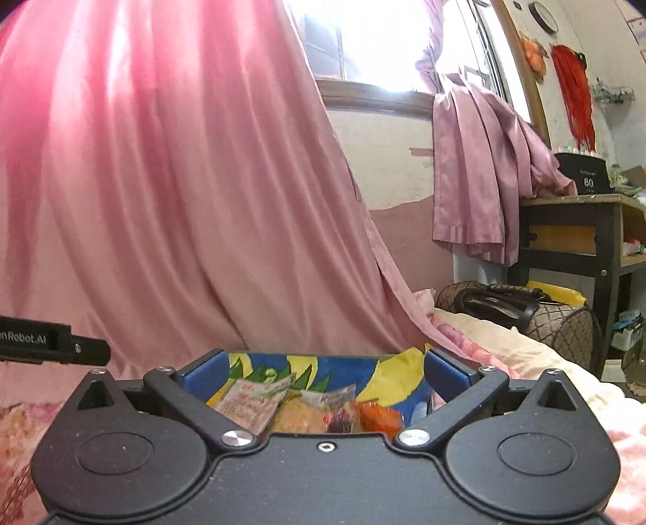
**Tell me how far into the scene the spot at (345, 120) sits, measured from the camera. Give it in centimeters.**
62.7 centimeters

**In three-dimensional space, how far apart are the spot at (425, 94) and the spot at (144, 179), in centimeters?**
70.9 centimeters

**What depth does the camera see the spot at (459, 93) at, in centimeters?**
62.9 centimeters

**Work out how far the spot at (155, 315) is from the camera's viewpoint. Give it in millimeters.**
492 millimeters

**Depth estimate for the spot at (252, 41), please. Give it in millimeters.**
457 millimeters

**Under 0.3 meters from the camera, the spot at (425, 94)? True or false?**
false

